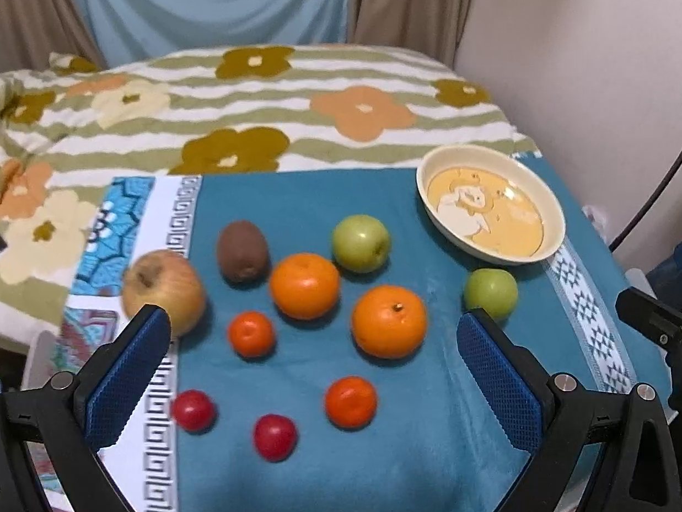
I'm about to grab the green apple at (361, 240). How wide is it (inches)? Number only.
2.1
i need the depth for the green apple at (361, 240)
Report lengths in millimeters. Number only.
294
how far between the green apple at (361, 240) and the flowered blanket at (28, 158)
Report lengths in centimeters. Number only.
99.4
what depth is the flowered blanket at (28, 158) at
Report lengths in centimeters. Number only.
72.0
